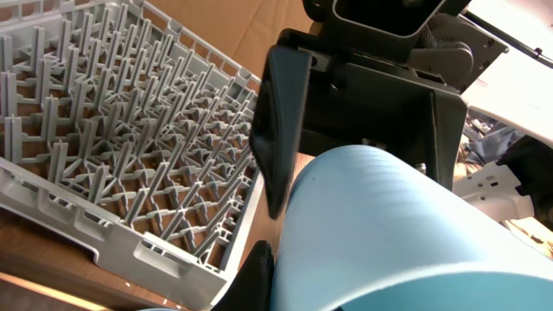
(1) I want to know how far the dishwasher rack at (x=103, y=112) is from the camera. (in centimeters) A rough figure will do. Format: JSON
Solution: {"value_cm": 47}
(2) For this image, determine the depth of the light blue cup at (x=390, y=233). (in centimeters) A rough figure will do. Format: JSON
Solution: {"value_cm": 6}
(3) Report the depth value at the spot at pixel (x=57, y=18). (in centimeters) A rough figure will do. Format: JSON
Solution: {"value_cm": 48}
(4) Which would the camera see as farther away: the spot at pixel (x=212, y=101) or the spot at pixel (x=423, y=73)? Format: JSON
Solution: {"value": "spot at pixel (x=212, y=101)"}
(5) How far does the spot at pixel (x=221, y=63) lie from the point of view of this shot? (in centimeters) A rough figure will do. Format: JSON
Solution: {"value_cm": 67}
